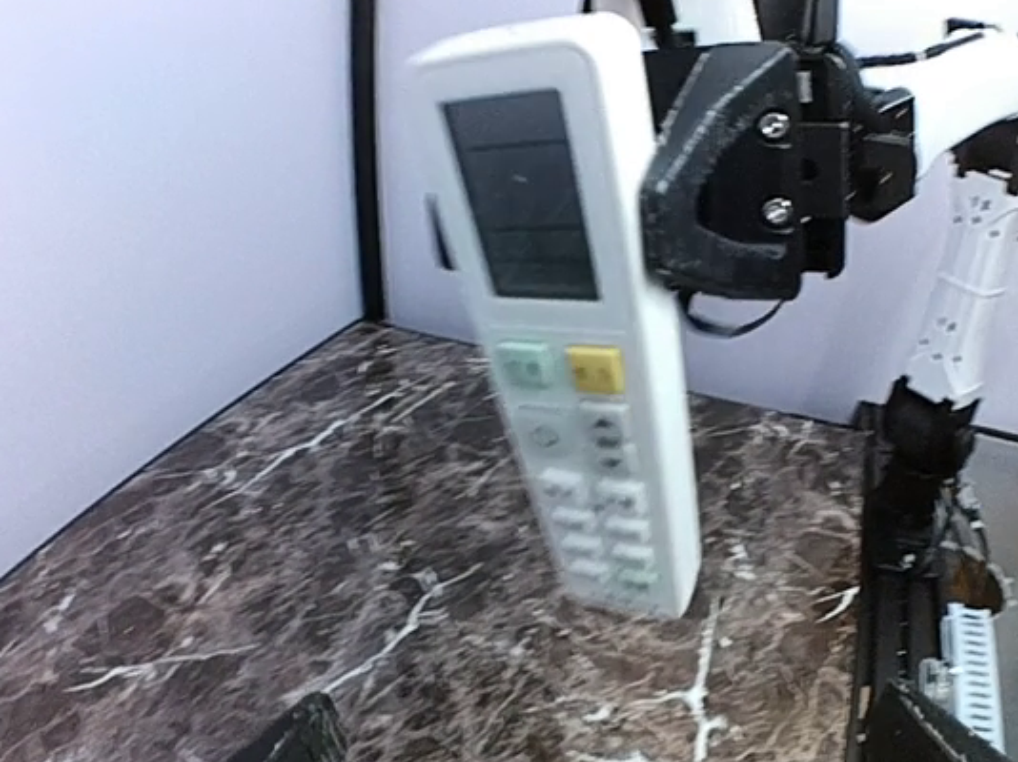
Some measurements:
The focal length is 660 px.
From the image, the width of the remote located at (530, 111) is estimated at 3.8 centimeters.
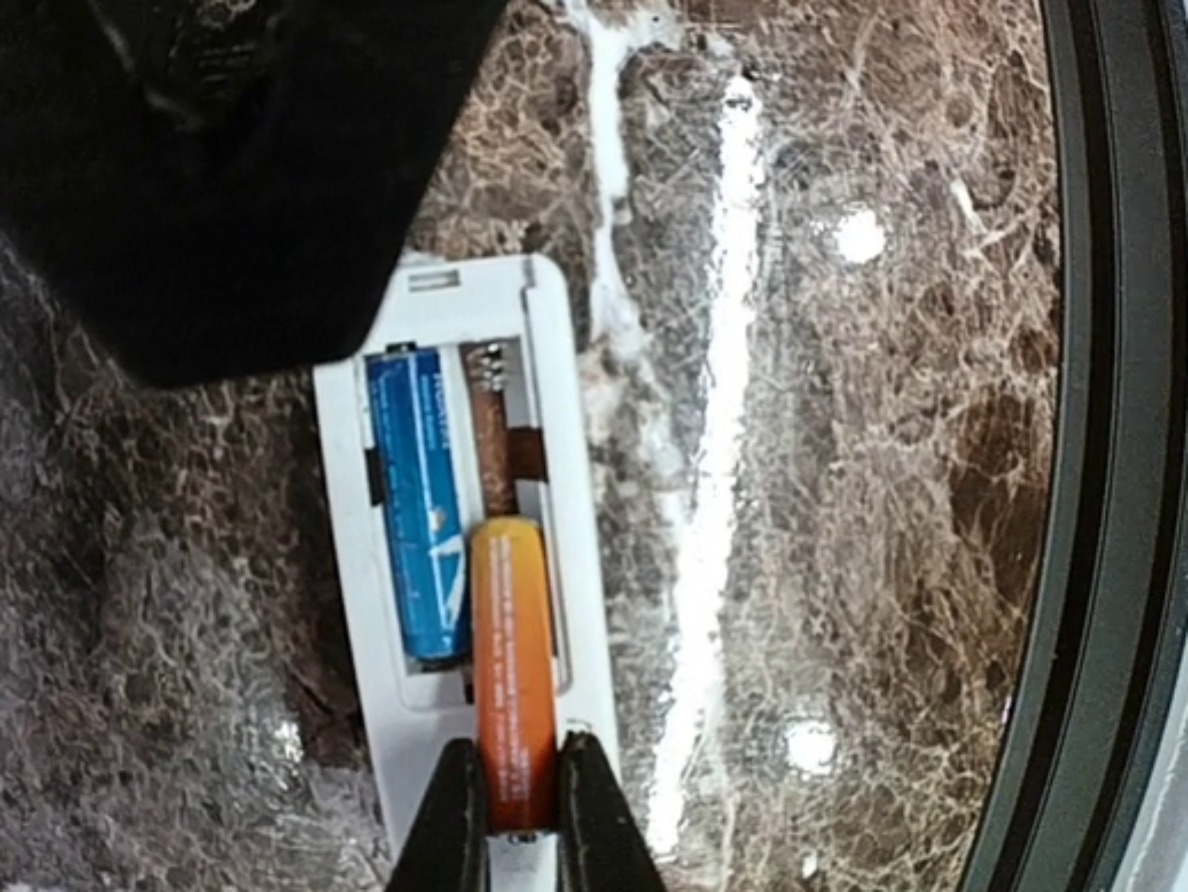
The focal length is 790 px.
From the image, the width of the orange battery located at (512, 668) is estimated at 1.0 centimeters.
